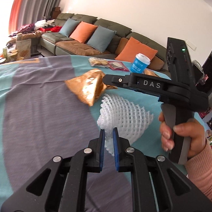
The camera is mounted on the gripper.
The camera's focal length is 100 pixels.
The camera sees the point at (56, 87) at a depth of 18.4cm.
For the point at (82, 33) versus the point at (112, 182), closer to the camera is the point at (112, 182).
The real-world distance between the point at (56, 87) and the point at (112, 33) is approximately 133.6cm.
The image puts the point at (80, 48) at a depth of 113.3cm.
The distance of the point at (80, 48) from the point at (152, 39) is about 106.7cm.
